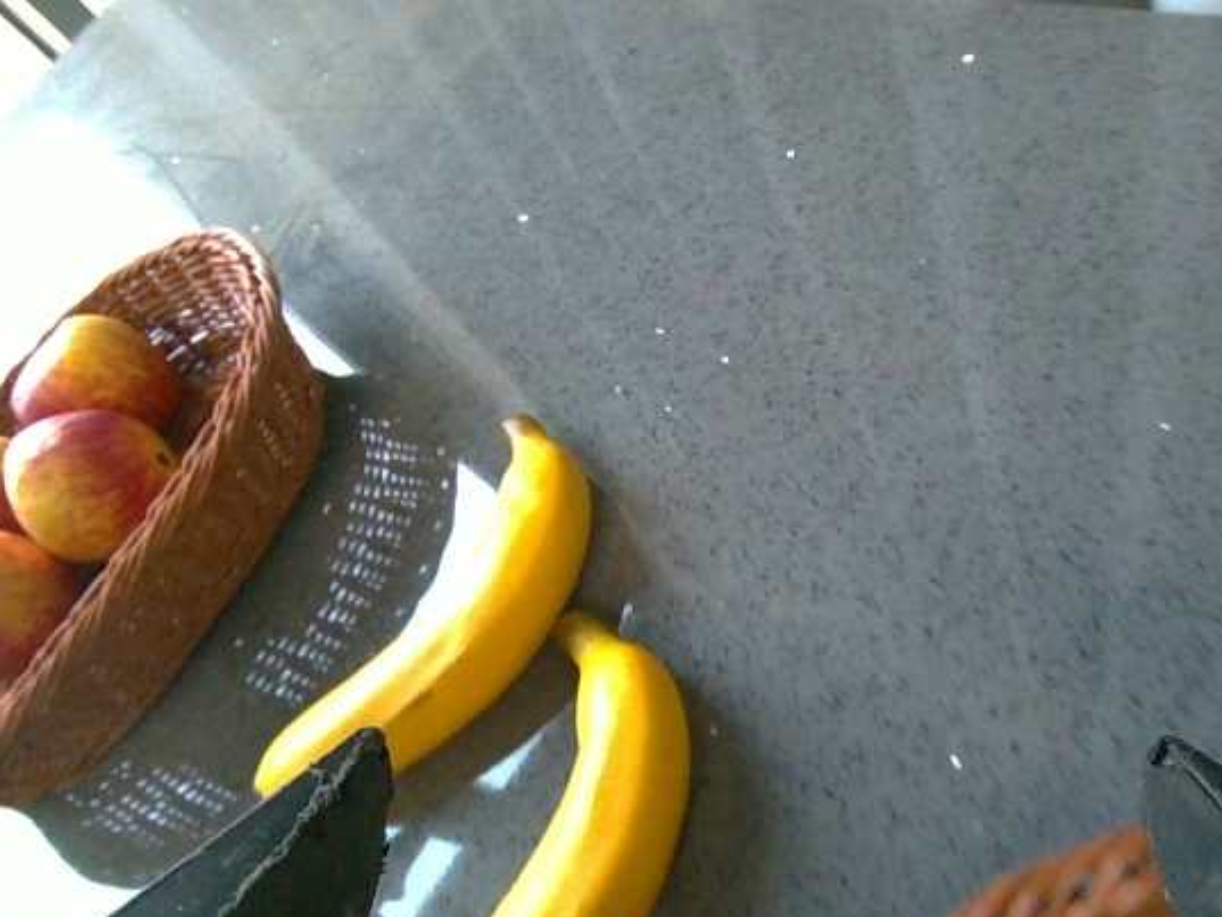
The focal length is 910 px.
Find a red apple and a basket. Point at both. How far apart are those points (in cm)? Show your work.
Red apple: at (87, 472), depth ≈ 41.4 cm
Basket: at (203, 296), depth ≈ 50.4 cm
Offset across the image ≈ 10.7 cm
Depth offset = 50.4 − 41.4 = 9.0 cm
Straight-line distance = √(offset across the image² + depth offset²) = √(10.7² + 9.0²) = 14.0 cm
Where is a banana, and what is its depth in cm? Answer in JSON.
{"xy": [579, 904], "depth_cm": 26.8}
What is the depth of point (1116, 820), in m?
0.256
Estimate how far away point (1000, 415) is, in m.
0.328
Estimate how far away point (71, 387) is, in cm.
45.4
